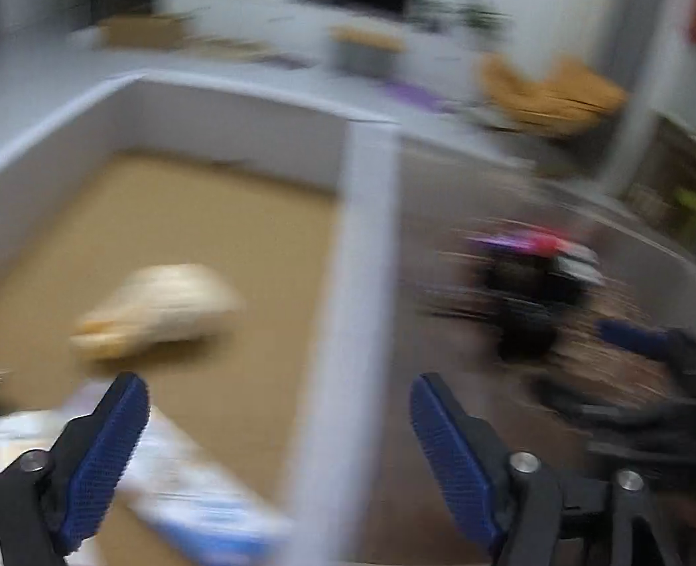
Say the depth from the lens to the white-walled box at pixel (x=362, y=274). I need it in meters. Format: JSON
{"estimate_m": 0.23}
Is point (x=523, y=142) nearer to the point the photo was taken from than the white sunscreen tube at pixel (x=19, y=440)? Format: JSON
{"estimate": false}
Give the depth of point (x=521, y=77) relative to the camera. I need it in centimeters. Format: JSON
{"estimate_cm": 203}
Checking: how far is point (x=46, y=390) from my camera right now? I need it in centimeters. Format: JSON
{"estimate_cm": 21}
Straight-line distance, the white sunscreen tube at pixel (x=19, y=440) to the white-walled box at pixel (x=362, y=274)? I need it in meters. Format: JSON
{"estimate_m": 0.22}
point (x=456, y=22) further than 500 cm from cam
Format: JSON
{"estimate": false}
